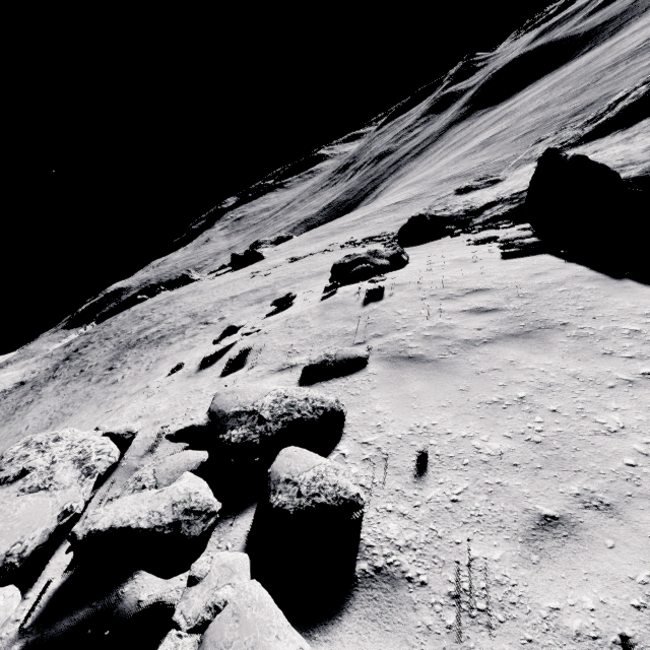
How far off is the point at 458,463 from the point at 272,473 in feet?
6.02

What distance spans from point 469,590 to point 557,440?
5.47 feet

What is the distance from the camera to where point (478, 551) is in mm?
2439

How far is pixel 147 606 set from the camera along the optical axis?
2.67 m

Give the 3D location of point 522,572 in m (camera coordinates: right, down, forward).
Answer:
(1.37, 1.72, 2.25)

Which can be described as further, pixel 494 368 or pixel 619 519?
pixel 494 368

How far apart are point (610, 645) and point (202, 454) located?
362 centimetres

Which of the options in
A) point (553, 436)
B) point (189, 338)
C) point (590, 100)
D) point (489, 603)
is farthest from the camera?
point (590, 100)

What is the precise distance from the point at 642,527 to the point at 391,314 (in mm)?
4966

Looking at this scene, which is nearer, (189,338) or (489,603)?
(489,603)

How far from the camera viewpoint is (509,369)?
14.0ft

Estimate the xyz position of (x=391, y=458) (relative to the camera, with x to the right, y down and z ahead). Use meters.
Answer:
(0.71, 1.42, 3.45)

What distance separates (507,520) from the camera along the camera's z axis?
2584mm

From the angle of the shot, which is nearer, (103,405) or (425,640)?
(425,640)

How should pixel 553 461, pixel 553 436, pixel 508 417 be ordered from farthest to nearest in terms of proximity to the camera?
pixel 508 417 > pixel 553 436 > pixel 553 461

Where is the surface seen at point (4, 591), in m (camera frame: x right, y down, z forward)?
(-2.50, 2.08, 2.54)

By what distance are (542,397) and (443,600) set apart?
2.42 metres

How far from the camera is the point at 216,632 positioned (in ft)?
6.52

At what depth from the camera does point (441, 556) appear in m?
2.48

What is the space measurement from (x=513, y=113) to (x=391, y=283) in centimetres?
9548

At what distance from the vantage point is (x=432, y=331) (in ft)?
18.8

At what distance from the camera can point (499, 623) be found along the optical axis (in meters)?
2.05

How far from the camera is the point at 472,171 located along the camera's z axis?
1959 inches
